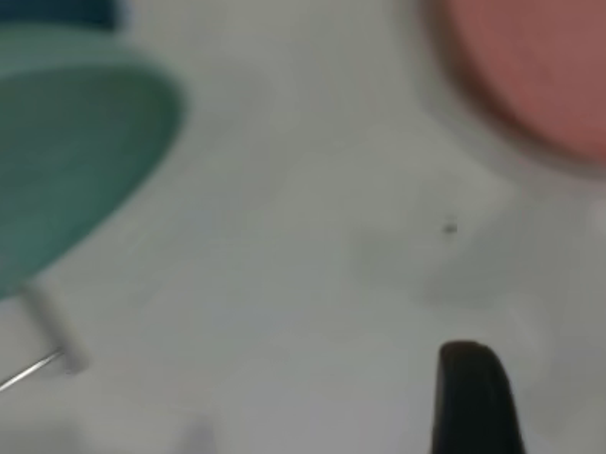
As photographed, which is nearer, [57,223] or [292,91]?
[57,223]

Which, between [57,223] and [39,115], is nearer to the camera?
[39,115]

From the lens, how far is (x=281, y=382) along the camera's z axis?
0.41 metres

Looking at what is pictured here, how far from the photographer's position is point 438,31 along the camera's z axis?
0.47 meters

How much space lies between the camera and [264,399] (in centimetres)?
40.1

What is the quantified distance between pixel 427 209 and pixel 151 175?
13.1 centimetres

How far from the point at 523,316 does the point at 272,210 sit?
0.432ft

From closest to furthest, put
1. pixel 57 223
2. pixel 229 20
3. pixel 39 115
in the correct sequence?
pixel 39 115 → pixel 57 223 → pixel 229 20

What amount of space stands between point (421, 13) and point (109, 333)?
0.22 metres

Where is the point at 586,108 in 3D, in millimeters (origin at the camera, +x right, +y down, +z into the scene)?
(145, -61, 478)

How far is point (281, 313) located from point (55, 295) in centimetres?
9.5

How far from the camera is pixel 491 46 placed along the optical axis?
47.0 centimetres

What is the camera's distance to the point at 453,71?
46.9cm

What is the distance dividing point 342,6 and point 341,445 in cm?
20.9

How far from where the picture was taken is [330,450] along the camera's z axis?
0.40 m

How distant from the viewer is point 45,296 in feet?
1.26

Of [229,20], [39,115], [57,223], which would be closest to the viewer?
[39,115]

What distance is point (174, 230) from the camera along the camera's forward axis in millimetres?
407

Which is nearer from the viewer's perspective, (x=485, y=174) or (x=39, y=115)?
(x=39, y=115)

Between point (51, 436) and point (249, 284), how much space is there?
101mm

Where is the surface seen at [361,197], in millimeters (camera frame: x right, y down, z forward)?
(27, -14, 438)

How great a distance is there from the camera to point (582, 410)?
44.6 cm

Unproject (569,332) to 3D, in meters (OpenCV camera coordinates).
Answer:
(0.129, 0.051, 0.454)
